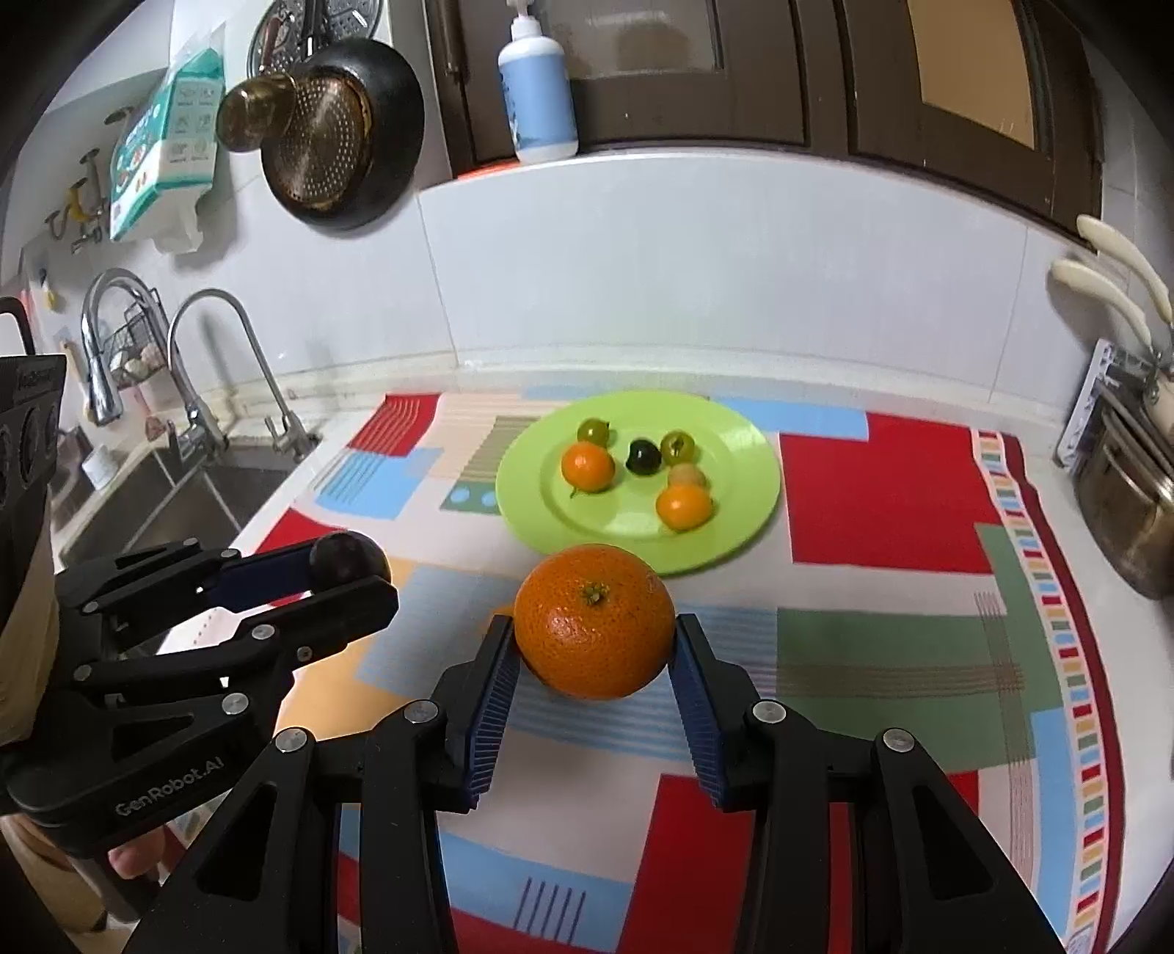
If this photo were cut into a left photo and a right photo, which one, left or right, would the tap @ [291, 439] mostly be missing from? Answer in JSON.
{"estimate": "right"}
Sweeping your eyes across this photo in one direction, from which side, right or left, should you start so that the green fruit @ [588, 428] is seen before the tap? Answer in JSON.
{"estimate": "right"}
Towing the tap and the orange @ [593, 610] away from the lens together, is the tap the trailing one? Answer in JSON.
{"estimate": "no"}
